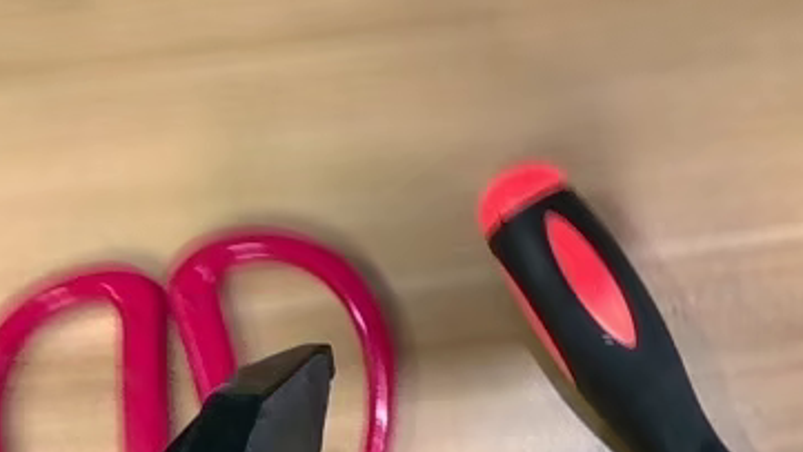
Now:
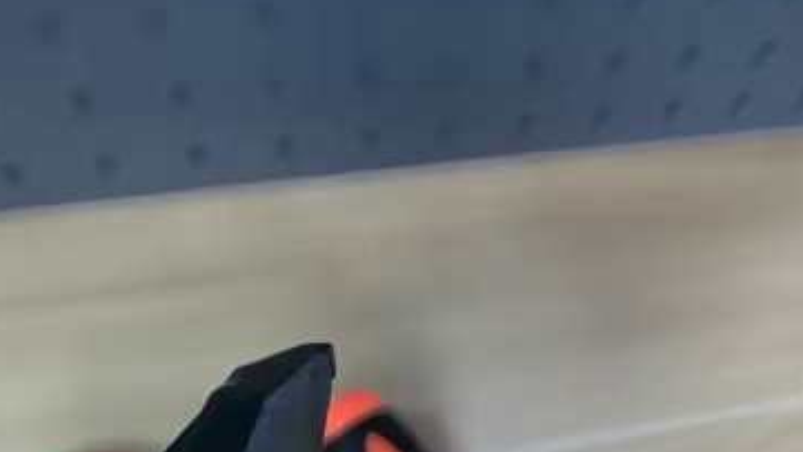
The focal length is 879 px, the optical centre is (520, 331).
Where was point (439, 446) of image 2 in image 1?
[622, 230]
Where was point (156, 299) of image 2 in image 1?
[300, 54]
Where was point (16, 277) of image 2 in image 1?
[148, 26]
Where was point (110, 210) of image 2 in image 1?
out of view
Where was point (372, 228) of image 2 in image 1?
out of view
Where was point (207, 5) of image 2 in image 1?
out of view
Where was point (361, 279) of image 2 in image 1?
[528, 36]
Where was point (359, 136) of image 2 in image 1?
out of view
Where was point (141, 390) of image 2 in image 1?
[288, 157]
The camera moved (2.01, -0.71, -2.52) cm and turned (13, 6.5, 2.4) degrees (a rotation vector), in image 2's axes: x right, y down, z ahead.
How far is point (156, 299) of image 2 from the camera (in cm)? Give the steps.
Match in image 1: (300, 54)
Lens distortion: small
Corrected for the turn = (300, 54) rotated by (-13, -6.5, -2.4) degrees = (195, 268)
Parallax in x = 195 - 156 = 39 px
Pixels from centre = 195 - 520 = -325 px
Depth = (focal length * move right - pixels from centre * move ahead) / parallax = (879 * 2.01 - (-325) * (-2.52)) / 39 = (1766.79 - 819) / 39 = 947.79 / 39 = 24.3 cm
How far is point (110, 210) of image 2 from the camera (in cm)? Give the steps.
Match in image 1: out of view, so can't triangulate
Estimated depth ~ 24.9 cm
